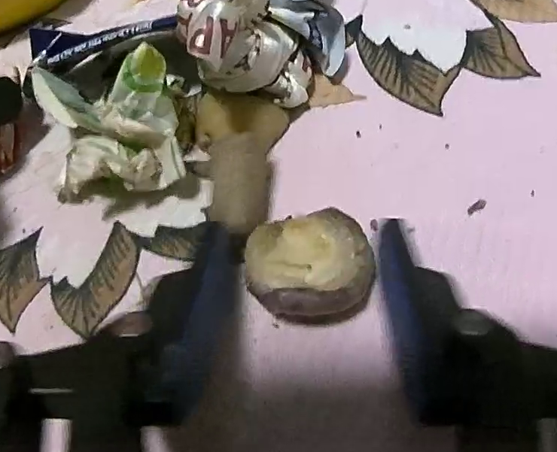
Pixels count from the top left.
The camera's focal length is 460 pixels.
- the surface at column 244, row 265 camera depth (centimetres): 12.8
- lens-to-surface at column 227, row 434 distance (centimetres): 10.3
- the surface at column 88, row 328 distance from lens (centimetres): 12.2
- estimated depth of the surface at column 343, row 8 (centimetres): 16.4
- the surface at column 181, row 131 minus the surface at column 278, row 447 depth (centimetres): 4.8
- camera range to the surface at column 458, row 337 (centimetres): 8.0
